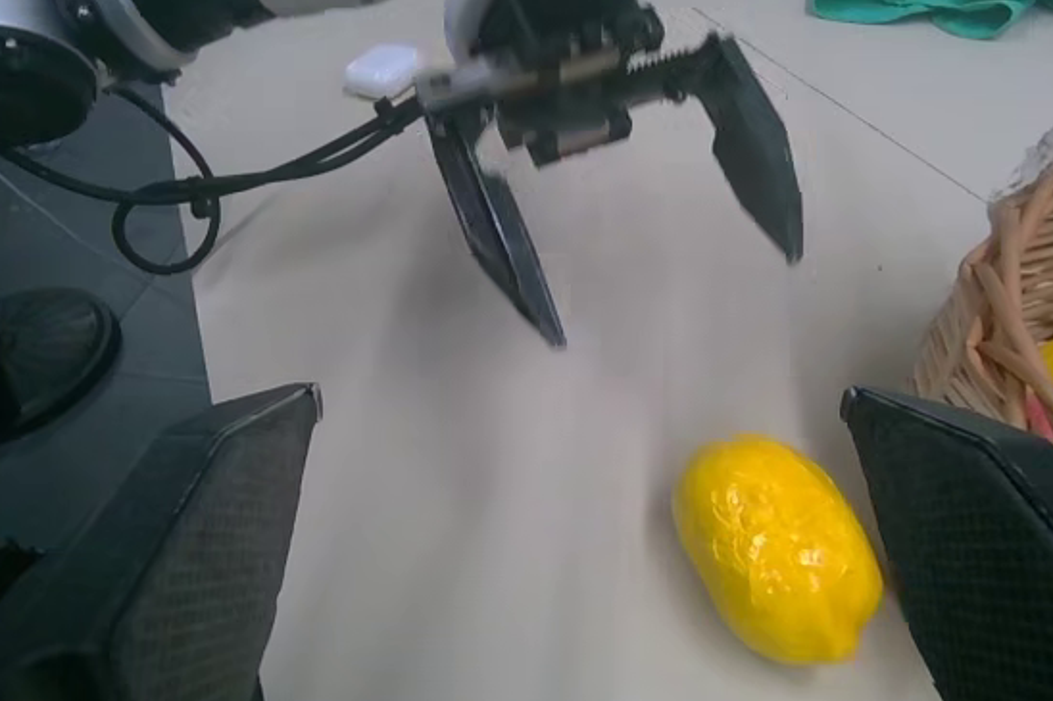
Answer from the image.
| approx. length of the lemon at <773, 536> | 2.7 inches |
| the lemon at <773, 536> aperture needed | 1.9 inches |
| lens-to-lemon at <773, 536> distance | 8.4 inches |
